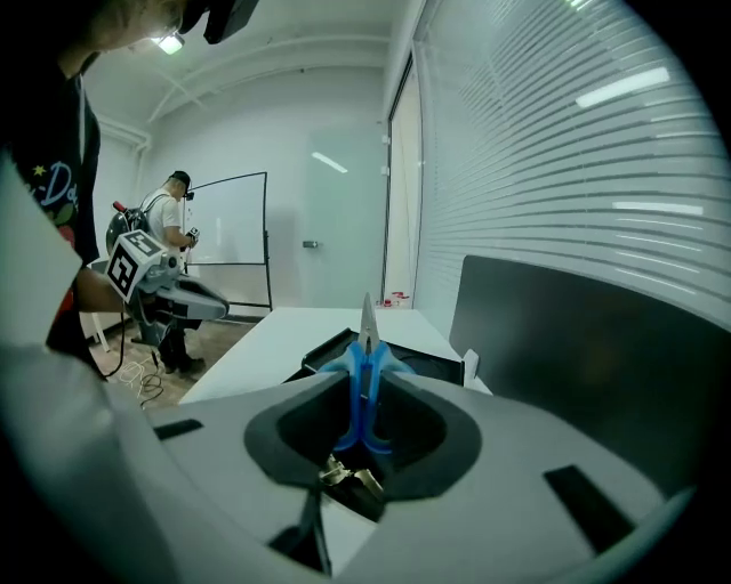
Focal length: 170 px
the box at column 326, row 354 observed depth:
11.7 inches
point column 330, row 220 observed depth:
66.0 inches
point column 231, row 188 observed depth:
52.6 inches
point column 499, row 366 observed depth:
9.6 inches
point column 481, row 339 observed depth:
11.9 inches
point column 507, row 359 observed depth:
9.0 inches
